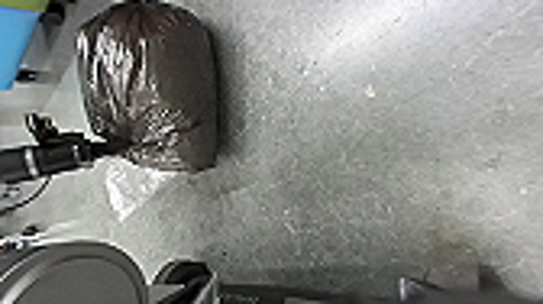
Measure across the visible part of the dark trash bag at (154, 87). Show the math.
Actual size ≈ 23.2 cm
Edge pixels: (82, 87), (214, 87)
Size in pixels = 214 − 82 = 132 px
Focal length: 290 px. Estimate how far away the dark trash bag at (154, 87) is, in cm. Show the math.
Depth = focal length × actual size ÷ size in pixels = 290 × 23.2 ÷ 132 = 51.0 cm
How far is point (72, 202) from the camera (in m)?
1.250
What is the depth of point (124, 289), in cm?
29.3
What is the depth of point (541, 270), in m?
0.342
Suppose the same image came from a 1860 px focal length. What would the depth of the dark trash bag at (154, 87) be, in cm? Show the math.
Depth = focal length × actual size ÷ size in pixels = 1860 × 23.2 ÷ 132 = 326.9 cm
